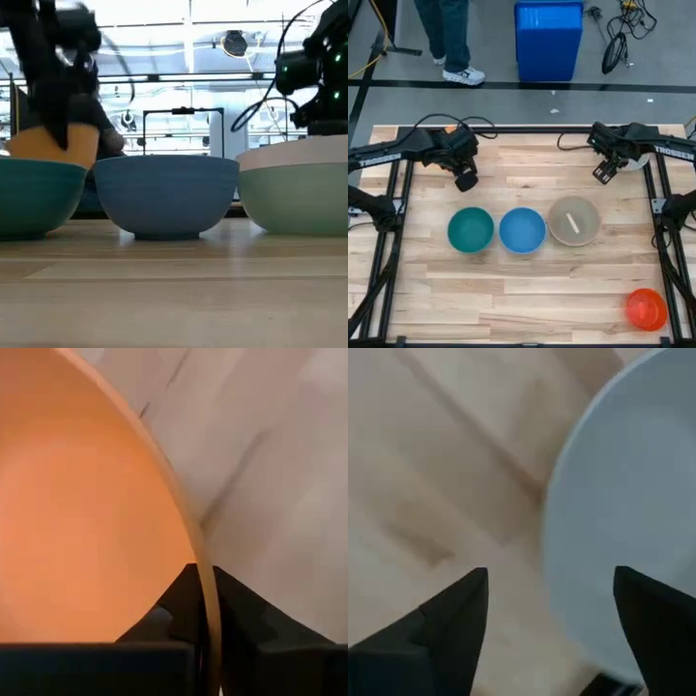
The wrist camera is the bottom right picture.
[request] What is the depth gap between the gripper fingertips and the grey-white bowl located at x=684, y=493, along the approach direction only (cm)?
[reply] 11.6 centimetres
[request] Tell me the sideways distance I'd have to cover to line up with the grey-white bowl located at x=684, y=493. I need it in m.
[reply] 0.103 metres right
